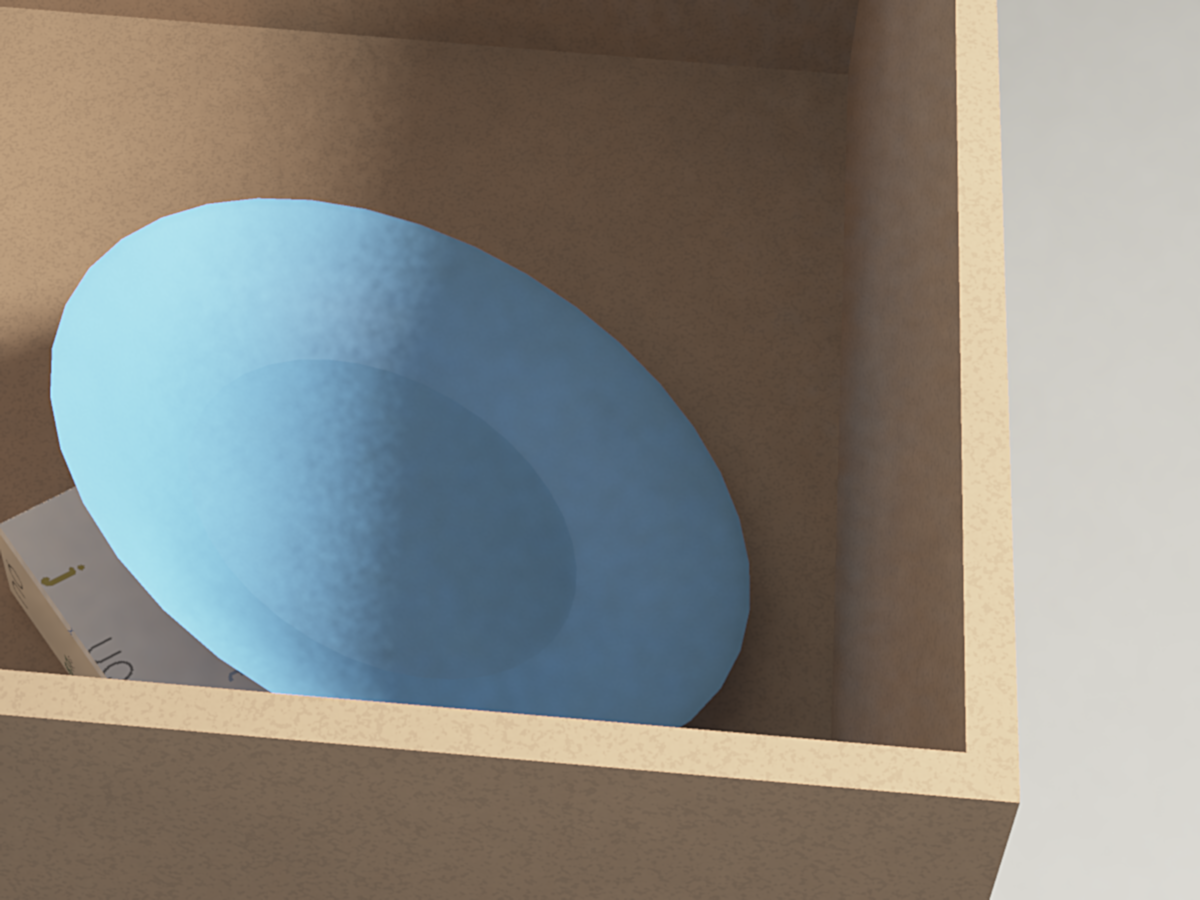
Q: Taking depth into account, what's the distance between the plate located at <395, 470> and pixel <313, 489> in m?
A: 0.026 metres
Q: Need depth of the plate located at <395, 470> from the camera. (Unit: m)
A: 0.636 metres
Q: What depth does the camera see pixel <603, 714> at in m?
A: 0.591 metres
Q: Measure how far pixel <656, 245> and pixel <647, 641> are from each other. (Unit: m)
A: 0.154 metres
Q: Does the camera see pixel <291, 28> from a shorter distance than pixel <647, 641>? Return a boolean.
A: False
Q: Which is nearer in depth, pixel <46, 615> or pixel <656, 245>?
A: Pixel <46, 615>
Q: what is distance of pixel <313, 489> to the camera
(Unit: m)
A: 0.618 metres
